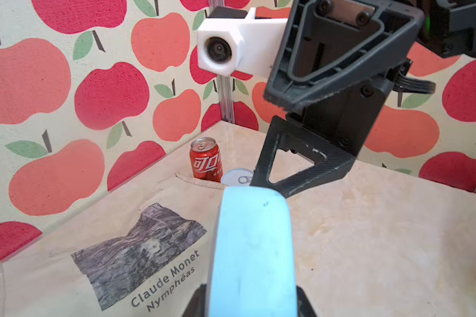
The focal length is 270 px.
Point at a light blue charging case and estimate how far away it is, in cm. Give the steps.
Location: (252, 286)
Opposite edges: (207, 287), (295, 287)
Span in pixels = 295 - 207 = 88 px
Physical span ≈ 2.6 cm
Depth = focal length * physical span / span in pixels = 270 * 2.6 / 88 = 8.0 cm
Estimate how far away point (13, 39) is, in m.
0.488
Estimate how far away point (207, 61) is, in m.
0.178
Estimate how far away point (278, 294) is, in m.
0.077
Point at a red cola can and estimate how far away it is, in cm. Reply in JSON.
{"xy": [203, 153], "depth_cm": 55.9}
